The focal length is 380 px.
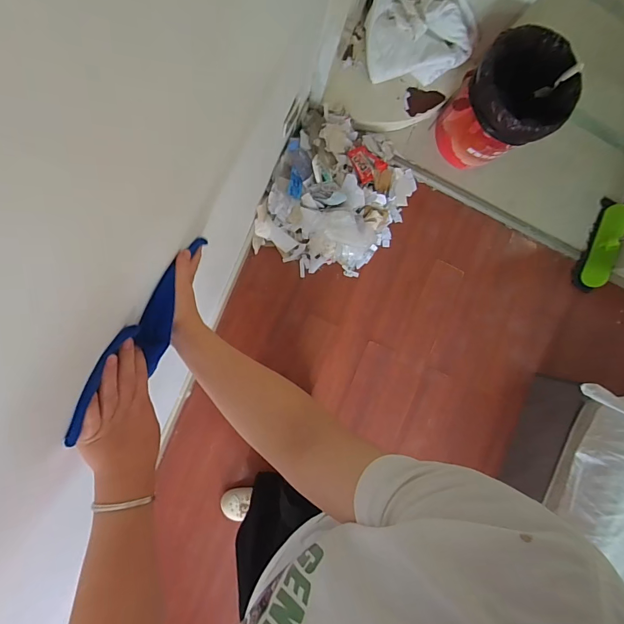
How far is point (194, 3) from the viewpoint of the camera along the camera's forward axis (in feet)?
1.510

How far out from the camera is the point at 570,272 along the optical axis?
1526 mm

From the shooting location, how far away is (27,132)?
0.423m

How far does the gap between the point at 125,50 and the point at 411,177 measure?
1148 mm

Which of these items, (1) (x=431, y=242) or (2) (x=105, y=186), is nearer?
(2) (x=105, y=186)

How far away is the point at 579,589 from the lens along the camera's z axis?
7.27 inches

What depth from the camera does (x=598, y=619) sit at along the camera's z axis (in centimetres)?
17.6

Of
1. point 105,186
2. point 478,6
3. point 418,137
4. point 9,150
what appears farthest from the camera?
point 418,137

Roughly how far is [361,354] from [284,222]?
56.4 cm

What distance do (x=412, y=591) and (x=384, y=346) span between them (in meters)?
1.258

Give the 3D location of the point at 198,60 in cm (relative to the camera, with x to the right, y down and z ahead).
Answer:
(-14.1, -31.5, 48.6)

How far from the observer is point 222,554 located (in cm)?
125.8

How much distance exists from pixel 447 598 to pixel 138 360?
1.273 feet

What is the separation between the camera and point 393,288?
1.447 meters

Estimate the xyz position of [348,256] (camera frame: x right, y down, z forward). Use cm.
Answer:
(13.8, -20.3, 137.9)

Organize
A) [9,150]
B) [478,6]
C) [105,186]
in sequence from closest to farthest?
[9,150], [105,186], [478,6]

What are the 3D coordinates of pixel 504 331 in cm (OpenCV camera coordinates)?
(76.3, 7.7, 145.3)

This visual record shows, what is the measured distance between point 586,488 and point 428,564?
1.295 meters

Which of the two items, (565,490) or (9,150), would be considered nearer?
(9,150)

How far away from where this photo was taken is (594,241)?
1517 millimetres

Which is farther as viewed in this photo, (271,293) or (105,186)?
(271,293)

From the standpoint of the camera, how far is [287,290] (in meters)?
1.369

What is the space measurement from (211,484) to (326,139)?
48.20 inches
